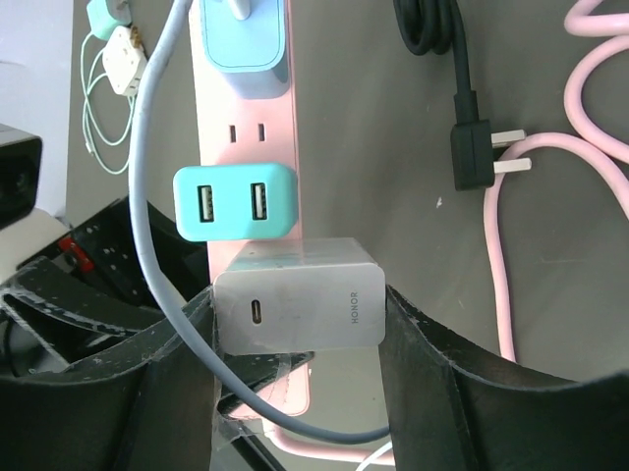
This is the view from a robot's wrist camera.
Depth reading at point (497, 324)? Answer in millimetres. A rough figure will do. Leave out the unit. 225
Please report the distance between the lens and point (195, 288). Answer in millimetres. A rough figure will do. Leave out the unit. 241
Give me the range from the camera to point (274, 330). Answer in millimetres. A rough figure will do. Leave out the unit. 121
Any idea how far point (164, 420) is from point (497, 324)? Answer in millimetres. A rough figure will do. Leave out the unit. 202
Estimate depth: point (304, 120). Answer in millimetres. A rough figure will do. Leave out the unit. 301
